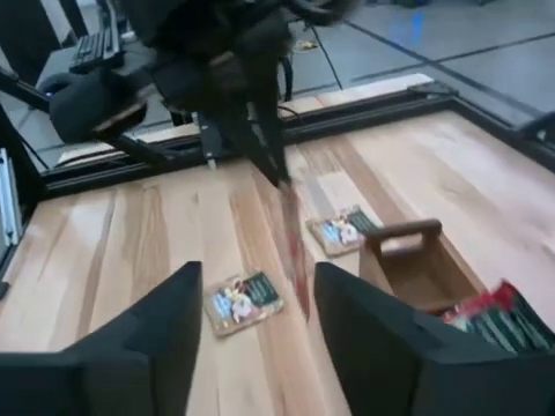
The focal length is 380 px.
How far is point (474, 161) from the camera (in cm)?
50.9
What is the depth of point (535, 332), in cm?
24.8
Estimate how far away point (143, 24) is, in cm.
18.4
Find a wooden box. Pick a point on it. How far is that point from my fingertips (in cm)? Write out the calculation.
Where the fingertips would meet: at (260, 275), depth ~ 10.9 cm
Wooden box: at (421, 272), depth ~ 36.9 cm
Forward = object depth - fingertip depth = 36.9 - 10.9 = 26.0 cm
Right of the fingertips ~ 18.4 cm
Down from the fingertips ~ 4.2 cm
Straight-line distance = sqrt(forward**2 + right**2 + down**2) = sqrt(26.0**2 + 18.4**2 + 4.2**2) = 32.1 cm
